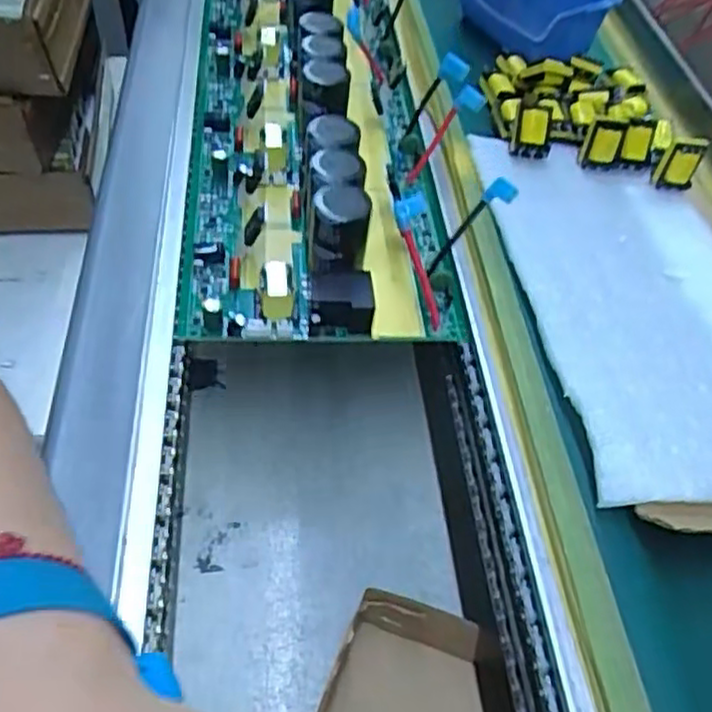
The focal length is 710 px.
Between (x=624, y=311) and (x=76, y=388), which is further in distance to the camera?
(x=624, y=311)

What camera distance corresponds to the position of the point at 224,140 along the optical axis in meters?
0.46

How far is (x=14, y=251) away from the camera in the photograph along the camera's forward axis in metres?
0.71

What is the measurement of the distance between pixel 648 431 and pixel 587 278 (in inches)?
3.97

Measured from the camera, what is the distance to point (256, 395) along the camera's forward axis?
0.47 m

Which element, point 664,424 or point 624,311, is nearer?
point 664,424

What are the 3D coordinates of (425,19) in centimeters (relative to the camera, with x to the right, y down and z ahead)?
(5.6, -27.2, 57.1)

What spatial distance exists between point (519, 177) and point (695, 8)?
29.7cm

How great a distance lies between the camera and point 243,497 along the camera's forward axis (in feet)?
1.36

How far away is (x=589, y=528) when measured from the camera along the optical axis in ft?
0.94

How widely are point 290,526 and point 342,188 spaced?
190mm

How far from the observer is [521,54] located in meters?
0.53

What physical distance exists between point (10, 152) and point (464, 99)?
427 millimetres

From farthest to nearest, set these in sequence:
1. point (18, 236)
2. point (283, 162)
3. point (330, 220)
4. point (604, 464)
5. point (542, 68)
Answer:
point (18, 236)
point (542, 68)
point (283, 162)
point (330, 220)
point (604, 464)

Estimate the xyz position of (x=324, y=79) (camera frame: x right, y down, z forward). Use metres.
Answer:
(-0.019, -0.169, 0.433)

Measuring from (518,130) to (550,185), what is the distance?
4.3 centimetres

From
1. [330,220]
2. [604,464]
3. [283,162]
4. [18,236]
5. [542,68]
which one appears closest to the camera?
[604,464]

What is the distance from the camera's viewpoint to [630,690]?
25.3 centimetres

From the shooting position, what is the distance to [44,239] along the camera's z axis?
0.72m

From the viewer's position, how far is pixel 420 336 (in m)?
0.37

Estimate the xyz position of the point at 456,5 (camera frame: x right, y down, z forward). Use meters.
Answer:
(0.081, -0.281, 0.568)

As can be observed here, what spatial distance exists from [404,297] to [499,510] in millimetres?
130

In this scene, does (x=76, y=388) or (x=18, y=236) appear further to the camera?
(x=18, y=236)
